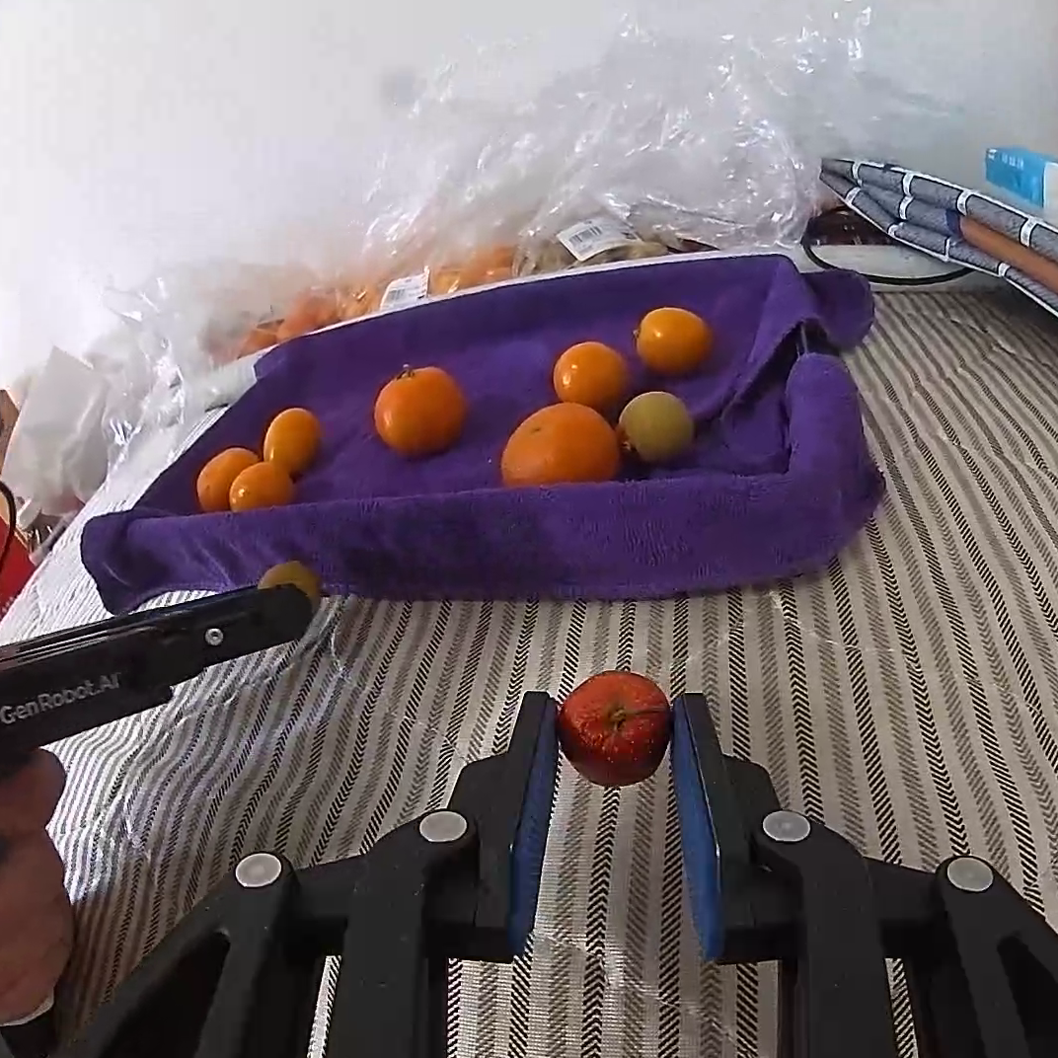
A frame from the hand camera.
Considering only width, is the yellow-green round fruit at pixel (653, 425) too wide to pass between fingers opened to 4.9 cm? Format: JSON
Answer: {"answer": false}
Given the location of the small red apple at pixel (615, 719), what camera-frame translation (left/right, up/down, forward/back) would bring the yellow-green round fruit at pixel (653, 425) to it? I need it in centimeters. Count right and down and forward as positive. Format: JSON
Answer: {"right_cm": -1.4, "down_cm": 7.5, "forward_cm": -9.1}
